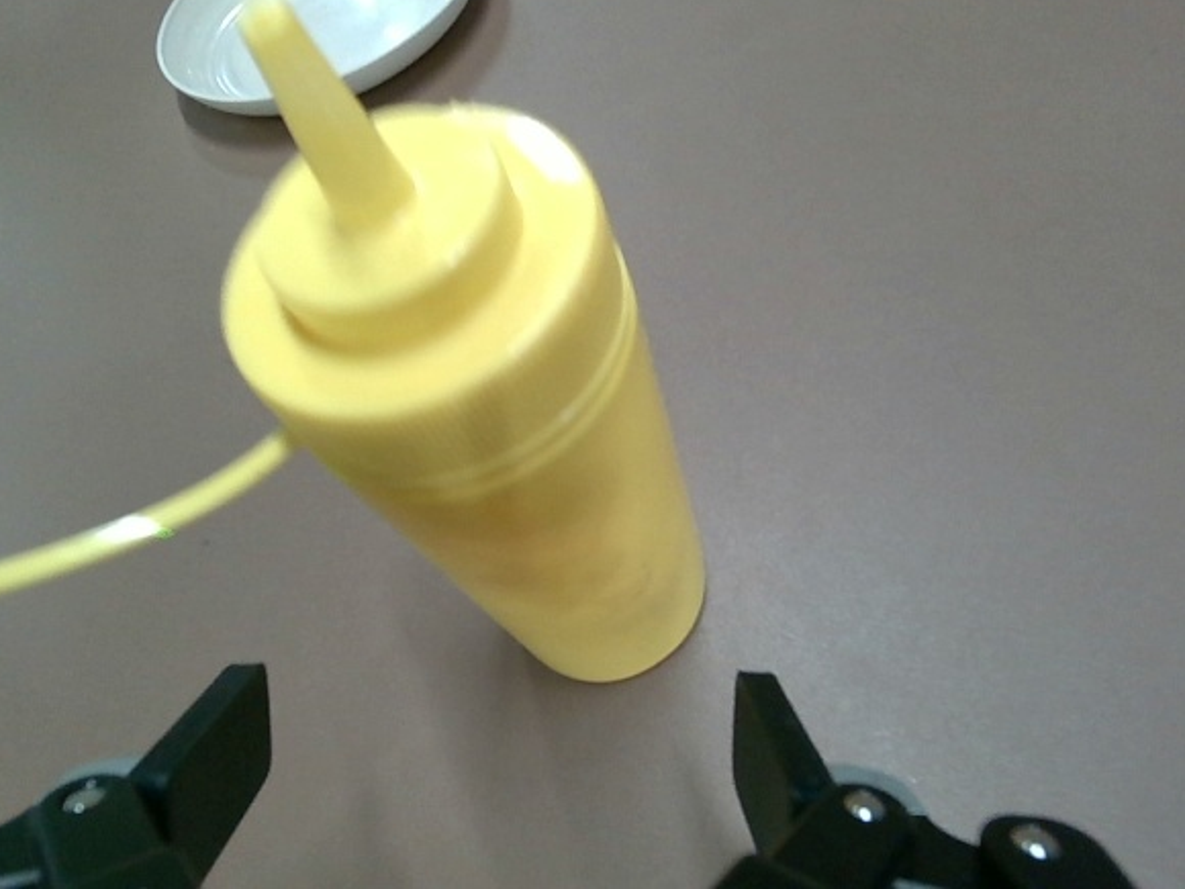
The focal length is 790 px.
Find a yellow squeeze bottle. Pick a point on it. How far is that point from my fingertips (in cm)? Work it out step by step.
Where the fingertips would meet: at (508, 689), depth: about 16.4 cm
Yellow squeeze bottle: at (430, 305), depth: about 10.2 cm
Forward = object depth - fingertip depth = 10.2 - 16.4 = -6.2 cm
Right of the fingertips: about -0.6 cm
Down from the fingertips: about -7.2 cm
Total distance = sqrt(forward^2 + right^2 + down^2) = sqrt((-6.2)^2 + (-0.6)^2 + (-7.2)^2) = 9.5 cm
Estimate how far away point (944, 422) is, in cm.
25.2
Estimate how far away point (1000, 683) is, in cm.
21.2
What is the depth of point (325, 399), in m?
0.10
